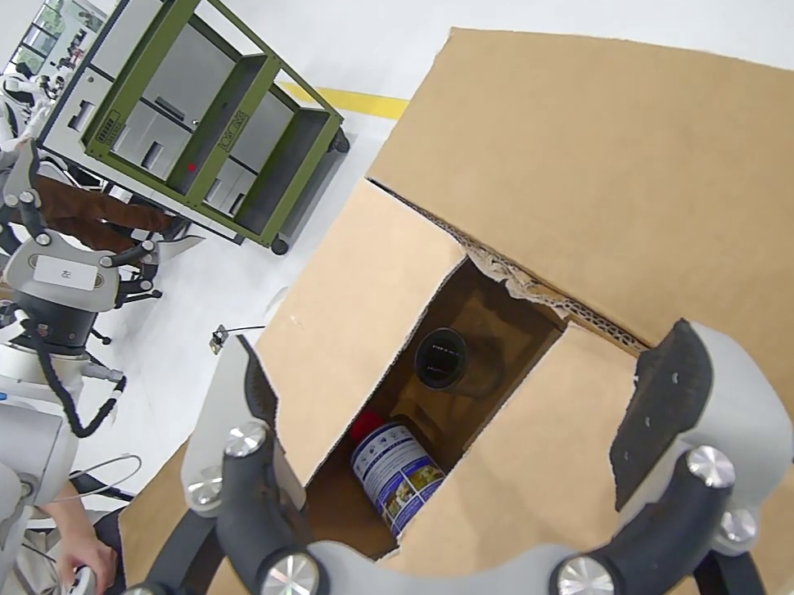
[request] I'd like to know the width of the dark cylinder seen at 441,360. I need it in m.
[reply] Just about 0.048 meters.
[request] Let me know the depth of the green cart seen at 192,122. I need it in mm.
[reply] Looks like 1510 millimeters.
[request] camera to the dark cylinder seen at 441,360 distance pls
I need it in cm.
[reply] 33.2 centimeters or so.
